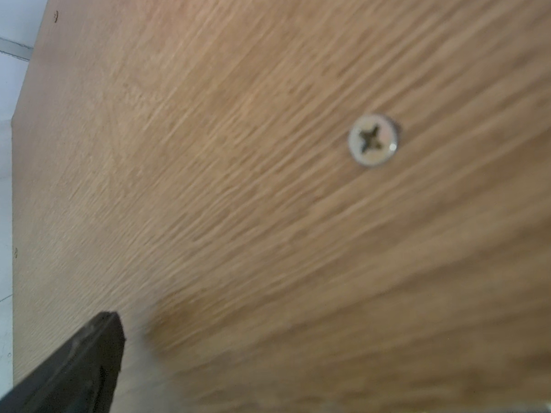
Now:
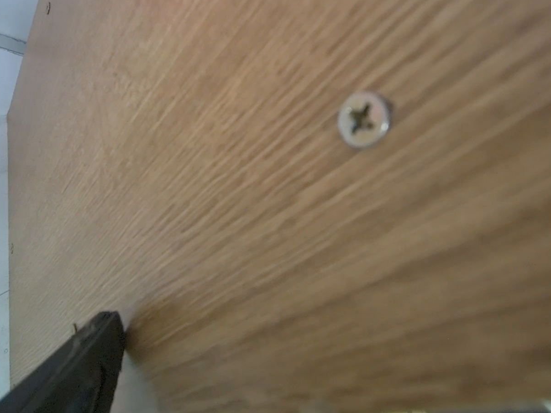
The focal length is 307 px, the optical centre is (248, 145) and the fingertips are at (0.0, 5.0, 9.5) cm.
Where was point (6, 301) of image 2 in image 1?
[10, 305]
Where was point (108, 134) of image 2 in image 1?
[118, 143]
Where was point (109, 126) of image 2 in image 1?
[119, 135]
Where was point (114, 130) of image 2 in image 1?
[124, 139]
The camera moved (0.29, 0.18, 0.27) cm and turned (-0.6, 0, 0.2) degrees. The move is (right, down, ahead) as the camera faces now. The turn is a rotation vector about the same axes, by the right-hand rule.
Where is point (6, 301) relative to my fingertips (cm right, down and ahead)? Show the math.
Match in image 1: (10, 305)
Lens distortion: small
Without the rotation = (10, 305) rotated by (0.6, 0, -0.2) degrees = (12, 302)
Shift in x = 12 - 6 = 6 px, too small to triangulate
Estimated depth ~ 25.4 cm
Right of the camera ~ -20.1 cm
Down from the camera ~ 12.2 cm
Offset = (right, down, depth) - fingertips = (-20.1, 12.2, 25.4) - (0.0, 5.0, 9.5) = (-20.1, 7.2, 15.9) cm
Would the fingertips close on that exact spot? no
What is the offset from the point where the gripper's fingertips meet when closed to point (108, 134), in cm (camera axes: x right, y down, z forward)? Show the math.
Match in image 1: (118, 143)
Lens distortion: small
Without the rotation = (118, 143) rotated by (0.6, 0, -0.2) degrees = (118, 140)
Shift in x = 118 - 108 = 10 px
Pixels from centre = 118 - 248 = -130 px
Depth = (focal length * move right - pixels from centre * move ahead) / shift = (307 * 0.29 - (-130) * 0.27) / 10 = (89.03 - (-35.1)) / 10 = 124.13 / 10 = 12.4 cm
Right of the camera = (x - centre x) * depth / focal length = (108 - 248) * 12.4 / 307 = -5.7 cm
Down from the camera = (y - centre y) * depth / focal length = (134 - 145) * 12.4 / 307 = -0.4 cm
Offset = (right, down, depth) - fingertips = (-5.7, -0.4, 12.4) - (0.0, 5.0, 9.5) = (-5.7, -5.4, 2.9) cm
Would the fingertips close on that exact spot? no
